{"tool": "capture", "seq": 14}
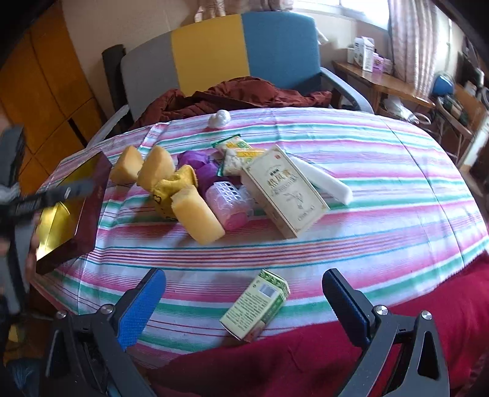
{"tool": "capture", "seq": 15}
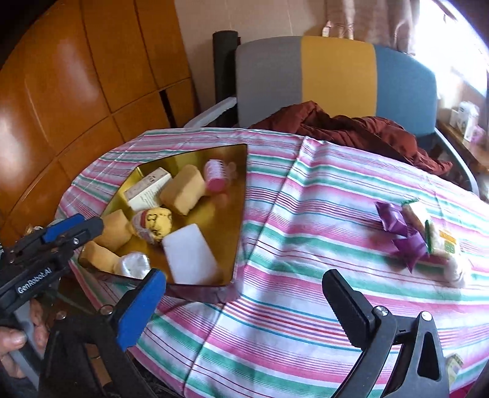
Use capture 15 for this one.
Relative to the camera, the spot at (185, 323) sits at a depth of 18.6 cm.
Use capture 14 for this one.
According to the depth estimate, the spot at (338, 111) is 41.3 cm from the camera.
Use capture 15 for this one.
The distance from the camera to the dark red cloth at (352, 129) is 45.4 cm.
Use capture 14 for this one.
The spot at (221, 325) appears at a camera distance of 18.1 cm.
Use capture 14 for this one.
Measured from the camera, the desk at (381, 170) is 28.1 cm away.
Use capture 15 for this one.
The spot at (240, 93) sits 90.1 cm from the camera.
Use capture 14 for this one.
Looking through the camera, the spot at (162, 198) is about 24.2 cm away.
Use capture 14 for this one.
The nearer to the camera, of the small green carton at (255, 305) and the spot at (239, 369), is the spot at (239, 369).
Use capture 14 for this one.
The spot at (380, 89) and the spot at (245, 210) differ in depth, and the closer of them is the spot at (245, 210).
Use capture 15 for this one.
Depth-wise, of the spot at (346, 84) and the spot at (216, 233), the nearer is the spot at (216, 233).
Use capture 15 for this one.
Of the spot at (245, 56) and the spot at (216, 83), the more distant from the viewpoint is the spot at (216, 83).
